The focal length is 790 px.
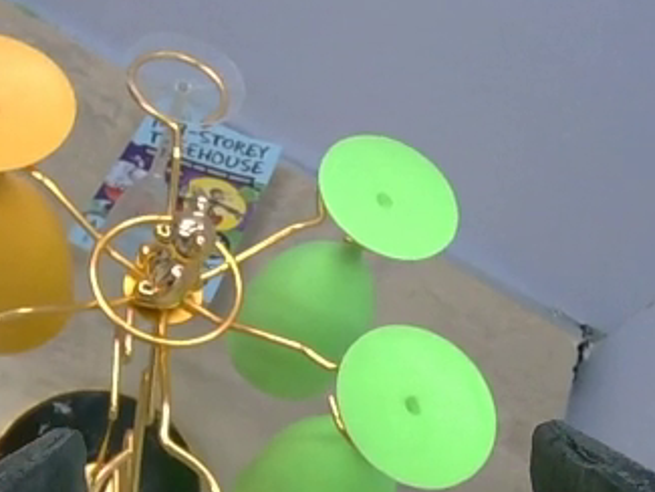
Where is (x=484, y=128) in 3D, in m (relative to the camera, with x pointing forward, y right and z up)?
(0.743, 0.143, 0.105)

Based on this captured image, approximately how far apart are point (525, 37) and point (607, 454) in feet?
1.968

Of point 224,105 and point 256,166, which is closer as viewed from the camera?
point 224,105

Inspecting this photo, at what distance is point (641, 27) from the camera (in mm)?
638

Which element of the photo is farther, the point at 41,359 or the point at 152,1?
the point at 152,1

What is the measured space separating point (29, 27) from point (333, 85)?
304mm

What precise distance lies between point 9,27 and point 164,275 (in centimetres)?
56.1

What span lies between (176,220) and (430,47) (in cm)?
45.0

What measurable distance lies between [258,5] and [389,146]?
1.213 feet

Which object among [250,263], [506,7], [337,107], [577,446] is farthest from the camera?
[337,107]

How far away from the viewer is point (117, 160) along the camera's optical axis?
2.420ft

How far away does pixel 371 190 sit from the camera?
1.308ft

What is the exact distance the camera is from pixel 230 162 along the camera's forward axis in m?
0.759

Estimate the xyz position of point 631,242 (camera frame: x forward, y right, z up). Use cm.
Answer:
(77.4, 29.4, 0.2)

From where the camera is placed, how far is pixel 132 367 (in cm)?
62.9

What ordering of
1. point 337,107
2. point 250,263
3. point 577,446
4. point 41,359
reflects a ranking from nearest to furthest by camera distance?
point 577,446 < point 41,359 < point 250,263 < point 337,107

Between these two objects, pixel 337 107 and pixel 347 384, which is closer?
pixel 347 384

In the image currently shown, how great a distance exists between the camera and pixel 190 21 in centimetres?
77.0

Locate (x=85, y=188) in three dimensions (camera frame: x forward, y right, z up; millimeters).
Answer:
(709, -214, 50)

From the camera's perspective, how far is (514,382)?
2.512 feet

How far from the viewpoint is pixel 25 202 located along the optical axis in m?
0.396

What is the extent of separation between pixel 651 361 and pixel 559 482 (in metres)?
0.675

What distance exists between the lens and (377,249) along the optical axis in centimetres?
37.7
